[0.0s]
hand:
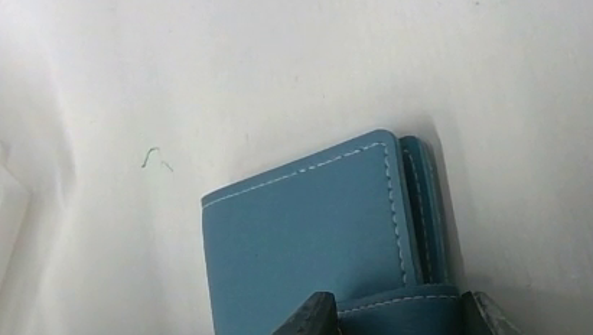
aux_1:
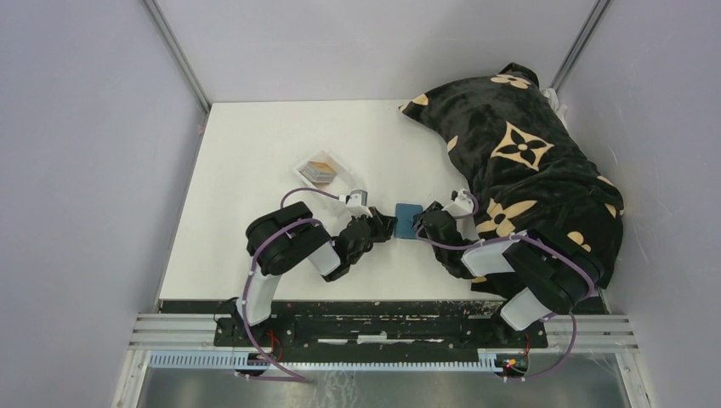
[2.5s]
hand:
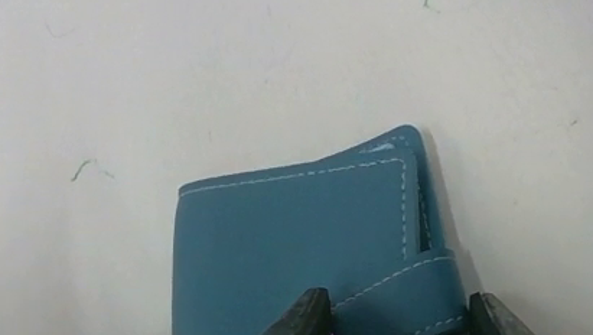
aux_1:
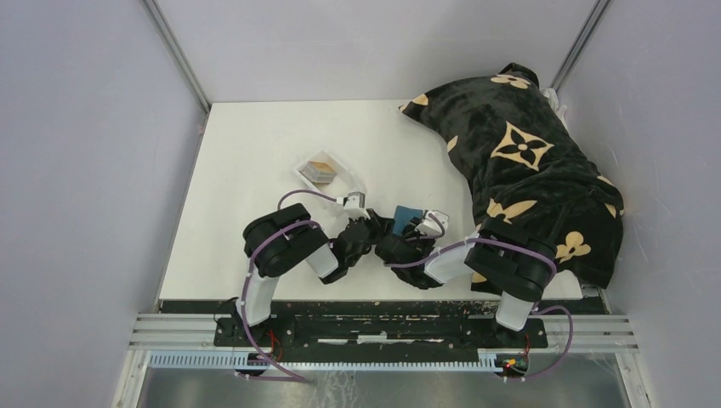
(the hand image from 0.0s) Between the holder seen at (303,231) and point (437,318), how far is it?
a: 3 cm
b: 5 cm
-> b
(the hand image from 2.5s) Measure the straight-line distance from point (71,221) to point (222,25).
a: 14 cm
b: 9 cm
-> b
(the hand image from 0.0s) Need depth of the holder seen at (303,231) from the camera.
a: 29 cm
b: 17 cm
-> b
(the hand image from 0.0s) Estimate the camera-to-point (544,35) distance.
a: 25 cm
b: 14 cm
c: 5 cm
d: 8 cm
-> b
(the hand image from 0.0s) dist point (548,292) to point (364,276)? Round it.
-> 4 cm
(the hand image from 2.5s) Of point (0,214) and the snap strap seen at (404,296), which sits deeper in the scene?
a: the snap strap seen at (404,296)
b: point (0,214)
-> b
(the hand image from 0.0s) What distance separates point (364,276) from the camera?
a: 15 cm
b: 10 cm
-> a
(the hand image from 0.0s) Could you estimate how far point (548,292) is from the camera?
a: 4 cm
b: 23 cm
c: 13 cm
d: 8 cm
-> c
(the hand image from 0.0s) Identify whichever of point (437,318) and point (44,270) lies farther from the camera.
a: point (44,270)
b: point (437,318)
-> a
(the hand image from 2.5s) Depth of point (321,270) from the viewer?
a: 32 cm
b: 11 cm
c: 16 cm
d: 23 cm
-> c
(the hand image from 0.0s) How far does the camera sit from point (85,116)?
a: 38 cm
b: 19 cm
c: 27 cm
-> c
